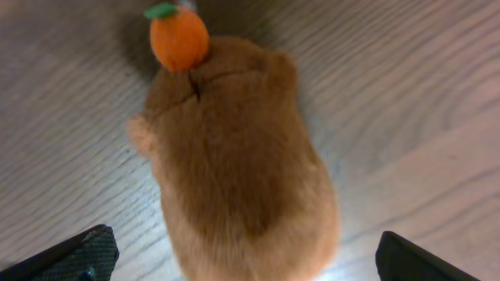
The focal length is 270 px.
How much further along its pointing direction must the tool tip go to reach the level of the brown plush at [217, 130] in millimeters?
10

In the wrist view, how should the gripper be shifted to sit in line with the brown plush at [217, 130] in millimeters? Positive means right and down.
[-8, -41]

